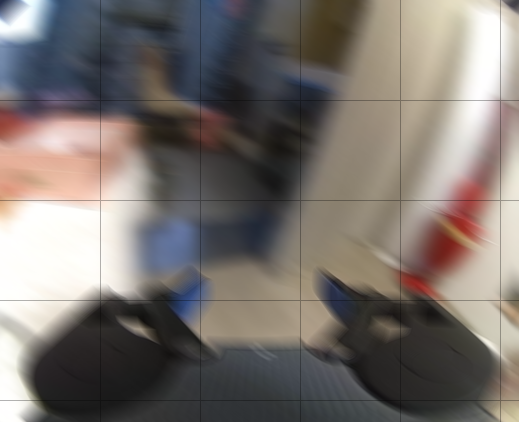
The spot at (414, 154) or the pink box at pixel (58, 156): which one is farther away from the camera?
The spot at (414, 154) is farther.
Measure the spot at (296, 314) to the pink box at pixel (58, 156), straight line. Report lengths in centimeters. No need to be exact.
roughly 85 cm
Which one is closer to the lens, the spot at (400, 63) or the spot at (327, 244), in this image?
That would be the spot at (400, 63).
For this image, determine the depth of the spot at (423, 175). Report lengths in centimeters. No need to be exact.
It's 114 cm away.
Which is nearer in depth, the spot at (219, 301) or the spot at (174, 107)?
The closer one is the spot at (219, 301).
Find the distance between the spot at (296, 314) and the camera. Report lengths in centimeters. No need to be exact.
Estimated at 84 cm.
